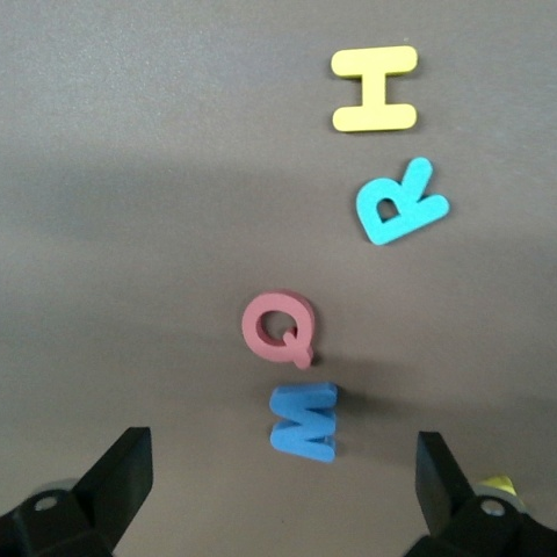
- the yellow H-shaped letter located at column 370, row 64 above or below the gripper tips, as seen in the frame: Above.
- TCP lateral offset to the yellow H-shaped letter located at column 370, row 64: 3 centimeters right.
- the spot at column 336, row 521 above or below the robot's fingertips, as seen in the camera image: Below.
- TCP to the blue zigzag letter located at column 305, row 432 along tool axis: 5 centimeters.
